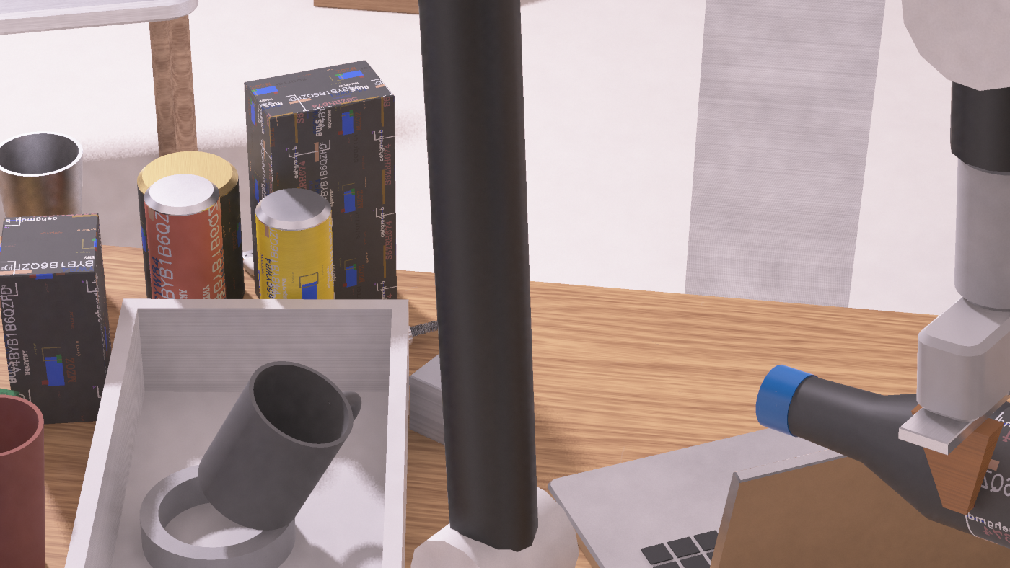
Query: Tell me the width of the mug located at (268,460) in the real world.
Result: 0.2ft
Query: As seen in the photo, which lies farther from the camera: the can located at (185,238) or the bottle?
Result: The can
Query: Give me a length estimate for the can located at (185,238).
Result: 0.3ft
